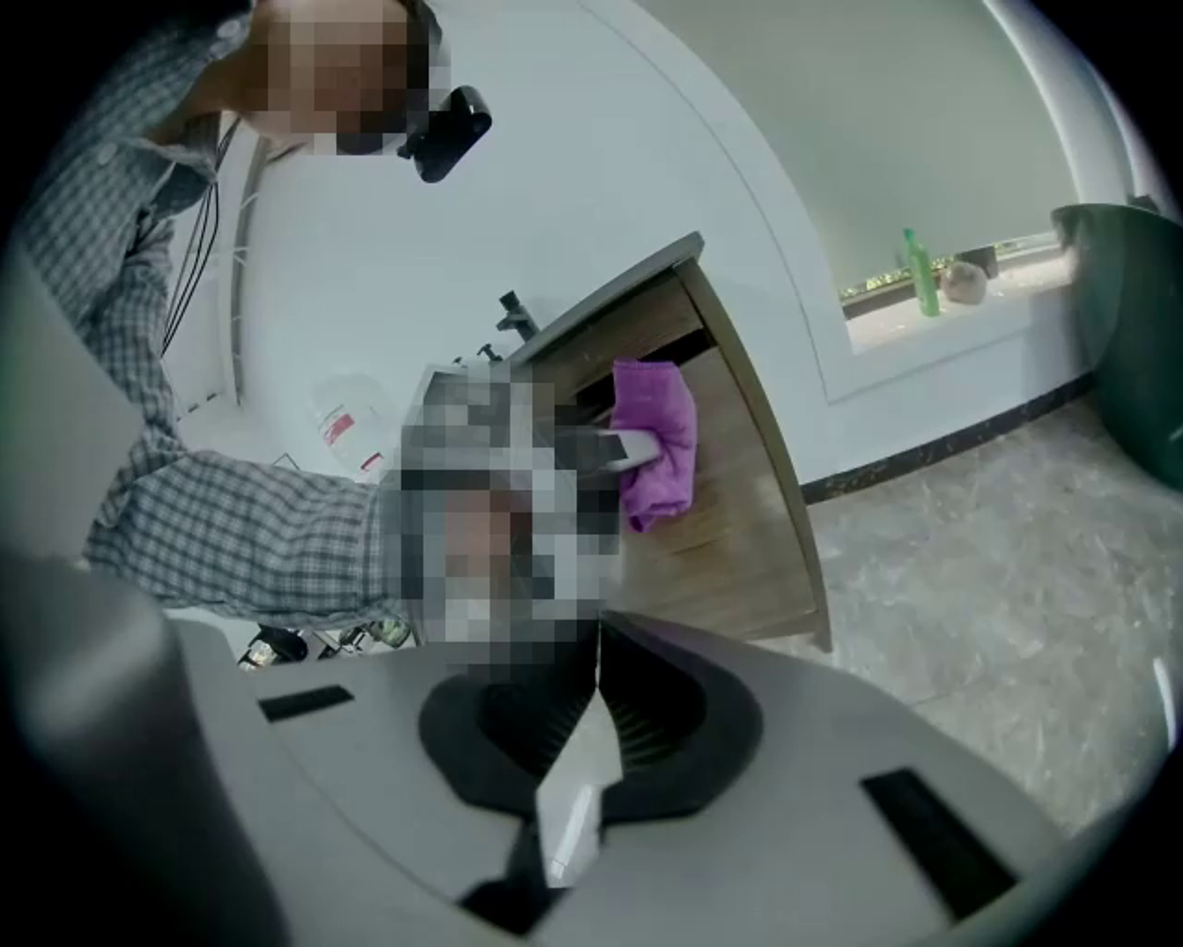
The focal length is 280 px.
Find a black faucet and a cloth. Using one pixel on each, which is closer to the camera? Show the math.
Black faucet: at (514, 317), depth ~ 58.9 cm
Cloth: at (655, 402), depth ~ 22.6 cm
Compare the depths: 22.6 < 58.9
Answer: cloth
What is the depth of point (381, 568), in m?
0.129
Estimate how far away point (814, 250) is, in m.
0.422
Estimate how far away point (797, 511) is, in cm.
28.5
